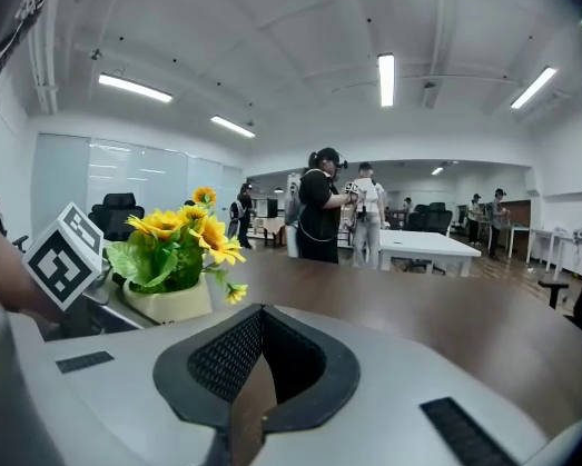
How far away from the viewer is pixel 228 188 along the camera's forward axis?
15.887 feet

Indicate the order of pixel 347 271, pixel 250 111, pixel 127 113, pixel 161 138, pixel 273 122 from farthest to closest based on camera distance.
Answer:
pixel 273 122
pixel 250 111
pixel 161 138
pixel 127 113
pixel 347 271

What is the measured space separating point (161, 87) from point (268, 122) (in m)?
3.129

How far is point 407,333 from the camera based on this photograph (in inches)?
10.69

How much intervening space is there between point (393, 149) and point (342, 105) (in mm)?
1735

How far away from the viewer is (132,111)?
80.50 inches

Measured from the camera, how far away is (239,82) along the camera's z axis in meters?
2.711

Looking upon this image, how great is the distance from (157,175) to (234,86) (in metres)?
2.669

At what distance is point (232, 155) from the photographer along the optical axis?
475.5 cm

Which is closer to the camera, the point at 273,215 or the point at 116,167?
the point at 116,167

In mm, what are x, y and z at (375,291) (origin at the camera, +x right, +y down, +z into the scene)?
(239, 166, 447)

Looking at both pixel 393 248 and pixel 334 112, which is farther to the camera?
pixel 334 112

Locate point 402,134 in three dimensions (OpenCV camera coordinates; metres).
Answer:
(2.720, -2.276, 3.317)

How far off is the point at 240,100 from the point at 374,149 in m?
3.521

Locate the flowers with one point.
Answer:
(179, 241)

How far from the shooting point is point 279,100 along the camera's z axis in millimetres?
3497

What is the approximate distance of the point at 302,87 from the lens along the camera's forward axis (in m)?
3.031

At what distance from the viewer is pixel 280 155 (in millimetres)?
4804
